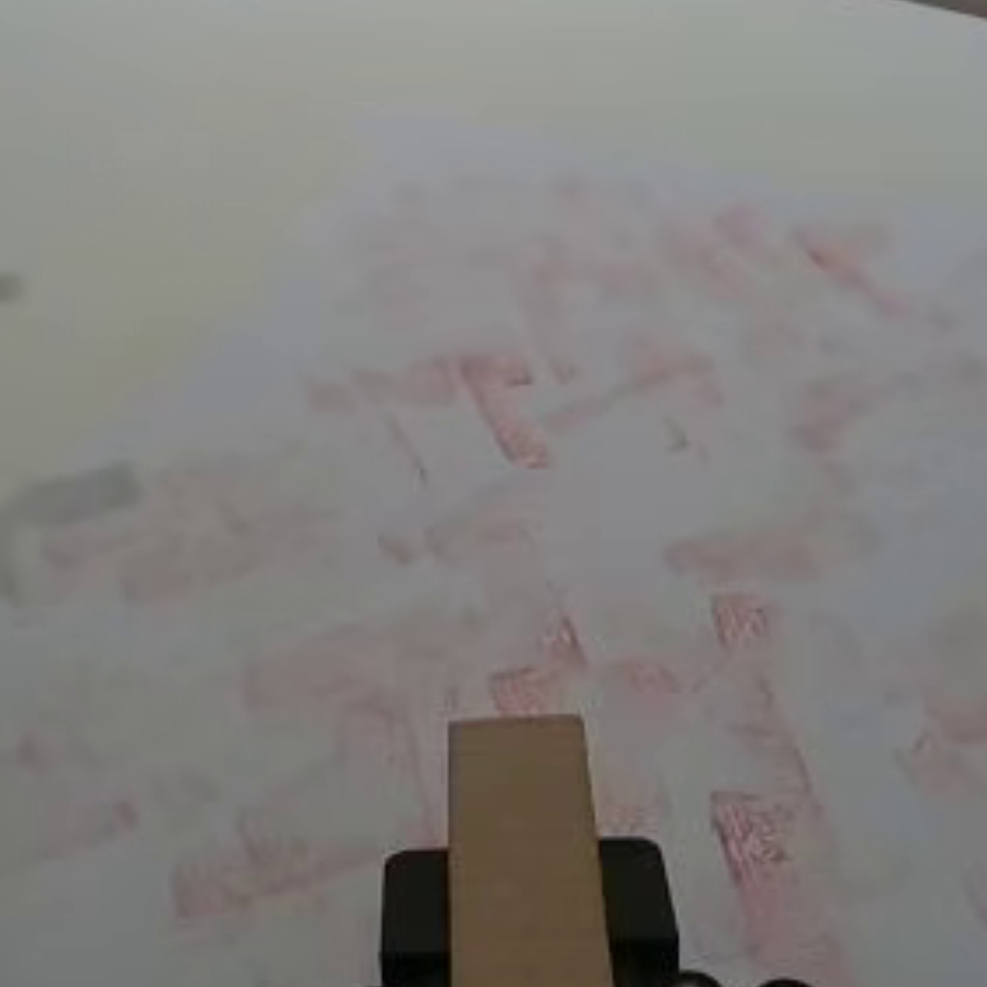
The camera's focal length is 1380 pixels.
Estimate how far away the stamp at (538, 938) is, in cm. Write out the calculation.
Actual size ≈ 1.7 cm
Endpoints: (451, 942), (612, 936)
Apparent size = √((612 - 451)² + (942 - 936)²) = 161 px
Distance from the camera = focal length · actual size / apparent size = 1380 · 1.7 / 161 = 14.6 cm
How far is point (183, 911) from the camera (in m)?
0.19
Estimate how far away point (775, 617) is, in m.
0.24
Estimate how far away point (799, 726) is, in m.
0.22
